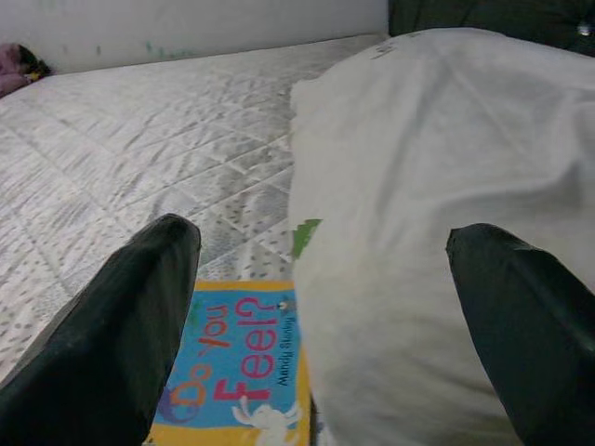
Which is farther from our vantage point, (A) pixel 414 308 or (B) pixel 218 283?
(B) pixel 218 283

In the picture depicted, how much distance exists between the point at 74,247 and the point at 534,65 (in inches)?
21.00

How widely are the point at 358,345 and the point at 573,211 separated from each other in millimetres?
138

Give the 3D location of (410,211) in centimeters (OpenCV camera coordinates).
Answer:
(7.2, -0.5, 24.1)

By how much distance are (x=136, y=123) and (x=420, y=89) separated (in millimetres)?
717

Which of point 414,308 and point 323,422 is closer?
point 414,308

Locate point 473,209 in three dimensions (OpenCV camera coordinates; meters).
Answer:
(0.102, -0.006, 0.218)

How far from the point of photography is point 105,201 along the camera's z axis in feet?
1.89

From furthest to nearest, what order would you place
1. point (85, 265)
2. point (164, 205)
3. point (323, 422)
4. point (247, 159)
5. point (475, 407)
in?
point (247, 159), point (164, 205), point (85, 265), point (323, 422), point (475, 407)

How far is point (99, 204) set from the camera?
57.1cm

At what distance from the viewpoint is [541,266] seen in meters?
0.07

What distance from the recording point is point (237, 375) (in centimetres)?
31.3

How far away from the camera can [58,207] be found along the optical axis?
57.8 cm

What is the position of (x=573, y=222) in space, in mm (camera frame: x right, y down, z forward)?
(143, 2, 196)

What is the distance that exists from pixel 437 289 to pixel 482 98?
0.16m

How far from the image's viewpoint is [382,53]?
45.7 centimetres

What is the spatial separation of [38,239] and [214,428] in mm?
394

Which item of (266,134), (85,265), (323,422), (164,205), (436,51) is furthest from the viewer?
(266,134)

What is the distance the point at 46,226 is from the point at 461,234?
59.5 centimetres

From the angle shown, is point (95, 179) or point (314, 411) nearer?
point (314, 411)

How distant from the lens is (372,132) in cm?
32.3

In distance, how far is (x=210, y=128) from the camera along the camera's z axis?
2.536 ft

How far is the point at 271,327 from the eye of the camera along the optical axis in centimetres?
35.0
